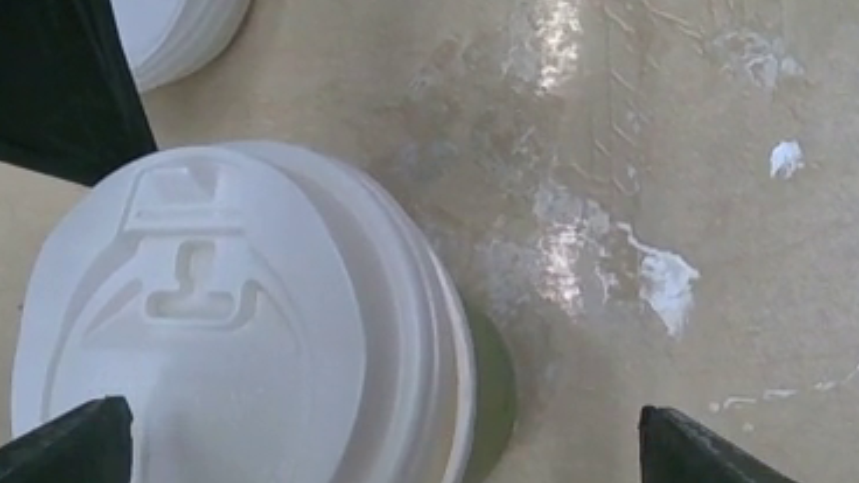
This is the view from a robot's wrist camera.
What forward distance along the gripper's pointing direction separates the fingertips from the lid near (x=192, y=295) in m?
0.021

The lid near (x=192, y=295) is on the left or the right of the end effector?
left

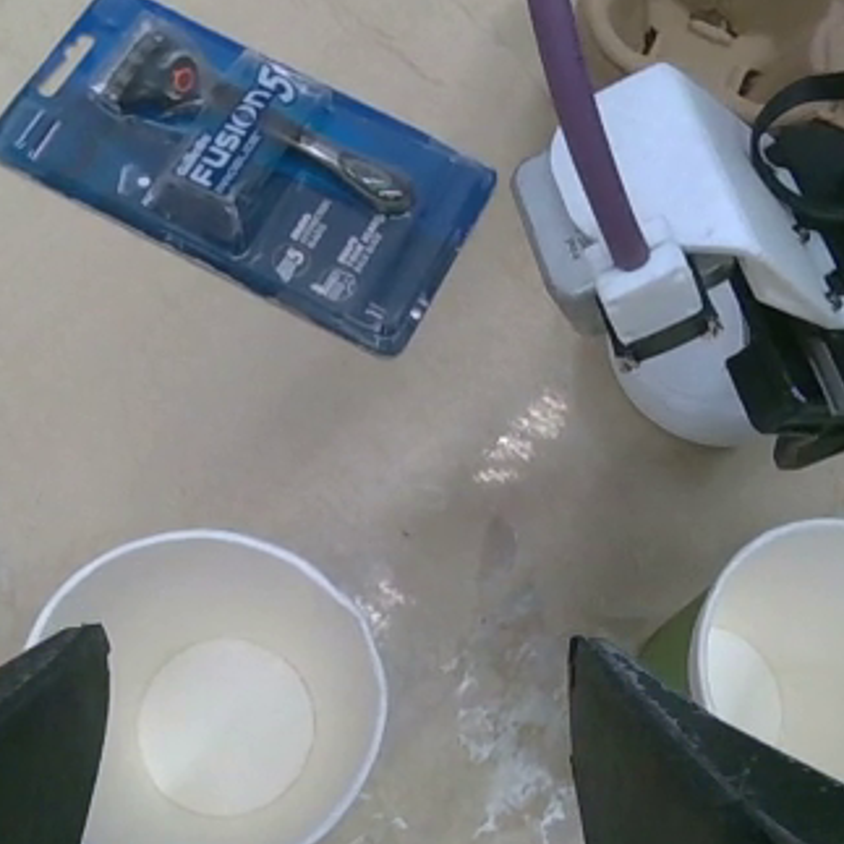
What forward distance along the gripper's pointing direction separates the fingertips from the blue razor pack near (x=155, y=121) in m?
0.324

The cup near (x=249, y=678) is on the left or the right of the end effector?
left

